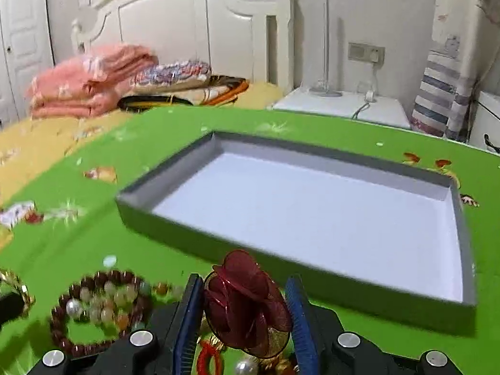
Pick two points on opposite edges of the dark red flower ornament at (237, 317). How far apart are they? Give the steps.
True span ~ 3.2 cm
Edge pixels: (216, 337), (276, 283)
Apparent span = sqrt((276 - 216)**2 + (337 - 283)**2) = 81 px
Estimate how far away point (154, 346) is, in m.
0.071
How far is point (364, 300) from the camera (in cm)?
16.8
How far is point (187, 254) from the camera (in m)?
0.231
